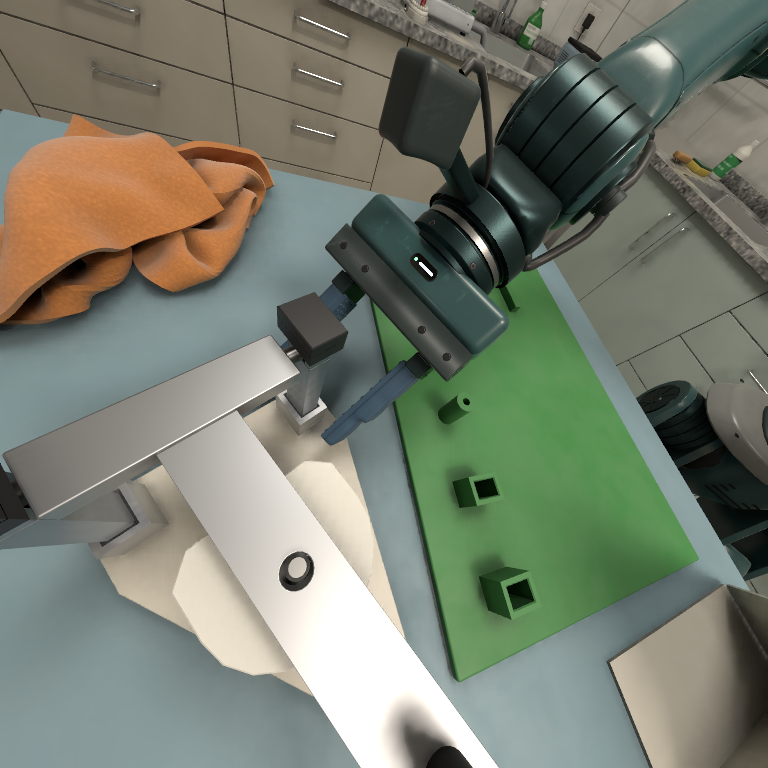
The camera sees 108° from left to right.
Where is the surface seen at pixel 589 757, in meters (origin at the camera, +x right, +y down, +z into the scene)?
(0.141, 0.256, 0.190)

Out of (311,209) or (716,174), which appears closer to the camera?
(311,209)

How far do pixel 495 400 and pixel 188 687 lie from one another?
0.305m

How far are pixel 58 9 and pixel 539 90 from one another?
1.432 meters

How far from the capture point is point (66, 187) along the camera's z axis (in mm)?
185

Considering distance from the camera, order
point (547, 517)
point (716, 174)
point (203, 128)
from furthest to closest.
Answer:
point (716, 174)
point (203, 128)
point (547, 517)

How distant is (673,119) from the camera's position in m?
1.521

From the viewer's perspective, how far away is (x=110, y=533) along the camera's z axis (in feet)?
0.424

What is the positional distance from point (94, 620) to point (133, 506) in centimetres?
7.1

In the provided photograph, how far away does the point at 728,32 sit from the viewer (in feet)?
0.508

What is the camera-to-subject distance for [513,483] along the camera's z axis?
0.257 meters

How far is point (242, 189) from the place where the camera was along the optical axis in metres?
0.283

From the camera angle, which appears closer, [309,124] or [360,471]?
[360,471]

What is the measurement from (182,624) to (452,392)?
0.828 ft

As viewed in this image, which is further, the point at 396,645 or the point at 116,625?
the point at 116,625

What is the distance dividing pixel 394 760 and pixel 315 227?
408mm

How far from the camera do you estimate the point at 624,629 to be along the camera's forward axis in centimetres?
23.7

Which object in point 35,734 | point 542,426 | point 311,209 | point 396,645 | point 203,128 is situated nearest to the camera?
point 396,645

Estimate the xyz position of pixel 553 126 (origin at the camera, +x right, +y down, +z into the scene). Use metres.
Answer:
(0.083, -0.126, 0.135)

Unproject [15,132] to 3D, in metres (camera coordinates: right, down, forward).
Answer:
(-0.358, -0.244, 0.268)

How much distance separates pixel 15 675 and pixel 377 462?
0.214 m

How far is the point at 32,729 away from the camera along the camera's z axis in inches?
5.07

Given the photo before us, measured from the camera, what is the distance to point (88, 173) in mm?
199
